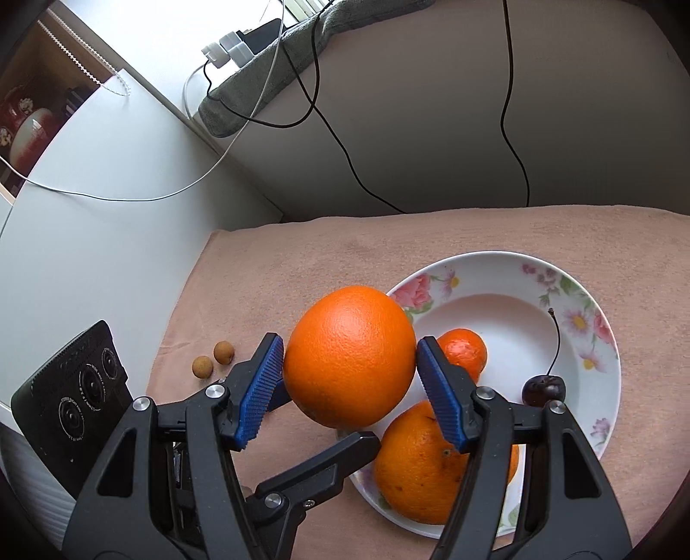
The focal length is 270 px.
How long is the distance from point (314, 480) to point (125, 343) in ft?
1.44

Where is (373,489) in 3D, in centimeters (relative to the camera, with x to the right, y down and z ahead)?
(1.6, 13.2, 12.1)

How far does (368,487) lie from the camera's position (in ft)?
0.40

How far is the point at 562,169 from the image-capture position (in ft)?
0.80

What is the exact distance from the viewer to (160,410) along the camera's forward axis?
0.209ft

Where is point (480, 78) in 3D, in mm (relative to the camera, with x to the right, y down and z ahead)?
(140, -205, 197)

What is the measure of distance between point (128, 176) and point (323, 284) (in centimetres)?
39.0

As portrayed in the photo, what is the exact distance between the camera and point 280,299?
0.28 m

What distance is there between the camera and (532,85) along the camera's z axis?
174 millimetres

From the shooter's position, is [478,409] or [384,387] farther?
[384,387]

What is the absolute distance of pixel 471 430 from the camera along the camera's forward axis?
6.1cm

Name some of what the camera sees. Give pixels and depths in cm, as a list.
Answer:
- mandarin (464, 351): 12.6 cm
- glossy floral plate (574, 302): 11.1 cm

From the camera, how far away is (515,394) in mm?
127

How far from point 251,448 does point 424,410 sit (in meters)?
0.19

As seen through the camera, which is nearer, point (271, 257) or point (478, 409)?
point (478, 409)

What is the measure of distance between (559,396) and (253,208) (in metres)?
0.59

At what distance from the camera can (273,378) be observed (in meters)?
0.10

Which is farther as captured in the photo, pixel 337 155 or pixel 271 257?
pixel 337 155
